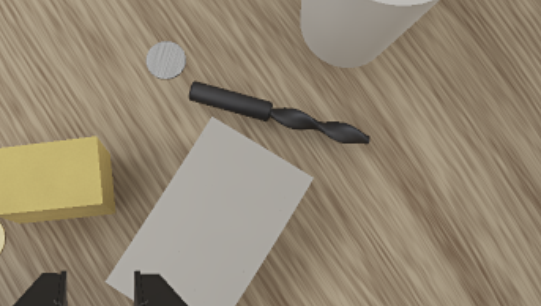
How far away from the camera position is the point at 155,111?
0.34 meters

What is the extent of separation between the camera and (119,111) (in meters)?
0.34

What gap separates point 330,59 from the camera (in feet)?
1.12

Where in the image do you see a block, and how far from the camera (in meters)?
(52, 180), 0.287 meters

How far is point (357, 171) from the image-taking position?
1.122 feet

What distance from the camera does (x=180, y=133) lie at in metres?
0.34
